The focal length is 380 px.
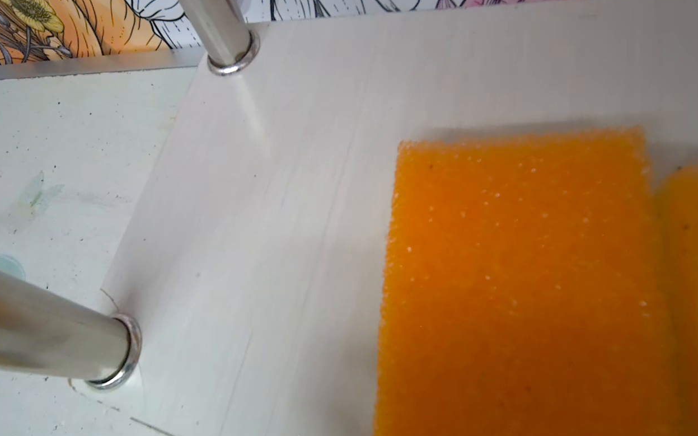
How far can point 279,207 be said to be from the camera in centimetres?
16.3

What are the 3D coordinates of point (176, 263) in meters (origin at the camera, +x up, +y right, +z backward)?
(-0.019, -0.079, -0.159)

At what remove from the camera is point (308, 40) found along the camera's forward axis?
20.7 cm

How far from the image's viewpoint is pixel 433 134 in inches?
6.59

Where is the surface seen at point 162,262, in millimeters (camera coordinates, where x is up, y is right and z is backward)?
(-19, -86, -160)

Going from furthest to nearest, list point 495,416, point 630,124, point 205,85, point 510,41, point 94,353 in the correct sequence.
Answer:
point 205,85
point 510,41
point 630,124
point 94,353
point 495,416

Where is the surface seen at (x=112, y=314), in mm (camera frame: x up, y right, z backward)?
(-40, -106, -150)

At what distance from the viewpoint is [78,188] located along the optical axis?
0.286m

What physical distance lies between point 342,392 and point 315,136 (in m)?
0.105

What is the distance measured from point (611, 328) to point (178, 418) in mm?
140

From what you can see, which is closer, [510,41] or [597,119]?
[597,119]

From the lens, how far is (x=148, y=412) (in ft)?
0.429

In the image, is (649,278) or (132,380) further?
(132,380)

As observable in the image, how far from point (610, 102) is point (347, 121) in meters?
0.097

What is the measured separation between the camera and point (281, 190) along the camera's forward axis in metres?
0.167

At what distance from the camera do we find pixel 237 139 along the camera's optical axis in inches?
7.29

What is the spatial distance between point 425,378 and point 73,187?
31.8 centimetres

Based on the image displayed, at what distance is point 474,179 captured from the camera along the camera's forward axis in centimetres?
13.0

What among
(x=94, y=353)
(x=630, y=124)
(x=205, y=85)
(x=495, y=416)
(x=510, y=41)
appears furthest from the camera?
(x=205, y=85)

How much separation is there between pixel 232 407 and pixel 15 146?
1.199 feet

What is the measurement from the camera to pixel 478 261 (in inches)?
4.65

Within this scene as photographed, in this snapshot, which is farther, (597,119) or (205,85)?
(205,85)

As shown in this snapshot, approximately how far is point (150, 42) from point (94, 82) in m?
0.065
